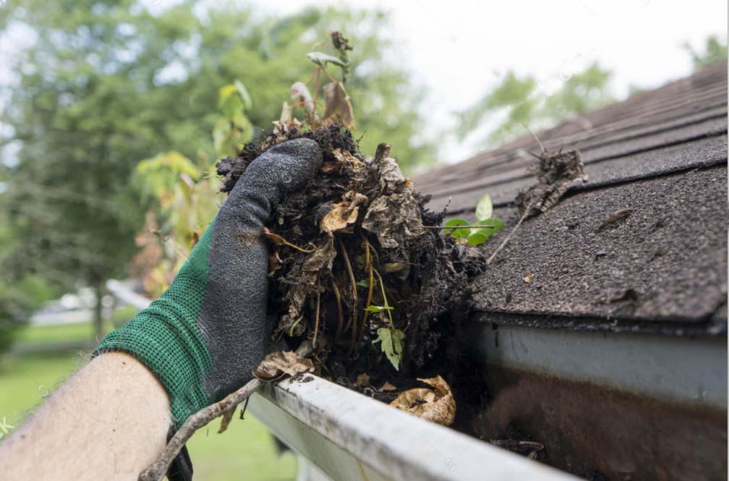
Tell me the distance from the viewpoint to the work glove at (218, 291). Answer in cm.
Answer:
43.5 centimetres.
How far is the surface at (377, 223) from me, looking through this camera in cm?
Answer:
42.4 centimetres.
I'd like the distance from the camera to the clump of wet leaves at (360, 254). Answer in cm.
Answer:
44.3 centimetres.
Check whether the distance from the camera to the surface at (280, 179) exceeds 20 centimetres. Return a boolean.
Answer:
True
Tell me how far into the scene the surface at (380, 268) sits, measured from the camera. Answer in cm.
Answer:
43.8 centimetres.
